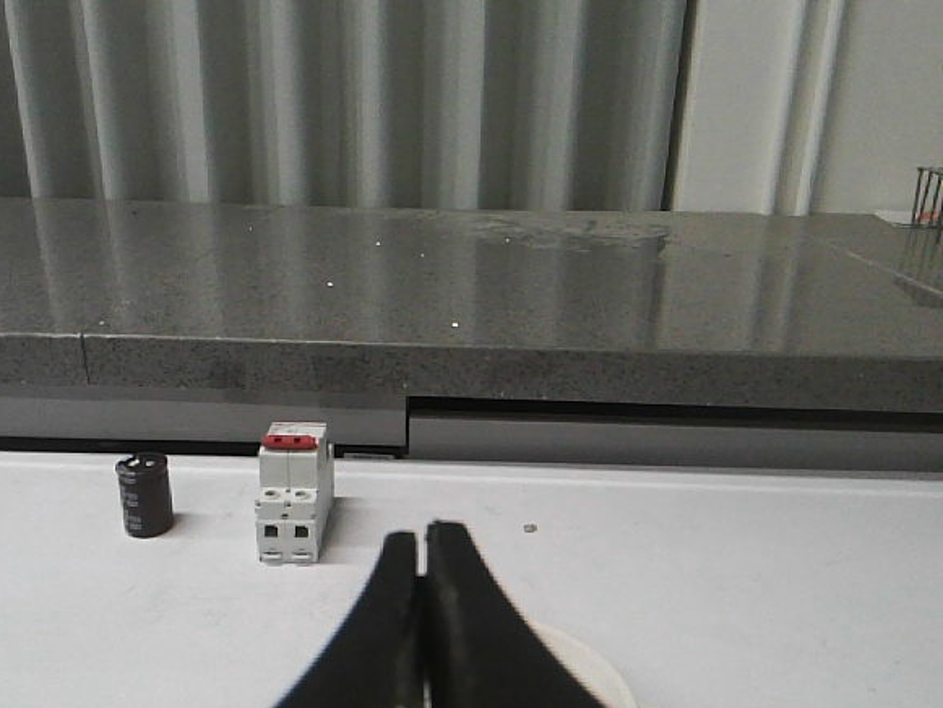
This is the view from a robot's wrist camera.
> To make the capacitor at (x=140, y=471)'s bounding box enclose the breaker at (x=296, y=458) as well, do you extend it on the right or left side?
right
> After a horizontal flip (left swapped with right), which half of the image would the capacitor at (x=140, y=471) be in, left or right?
right
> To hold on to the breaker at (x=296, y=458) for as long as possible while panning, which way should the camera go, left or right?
left
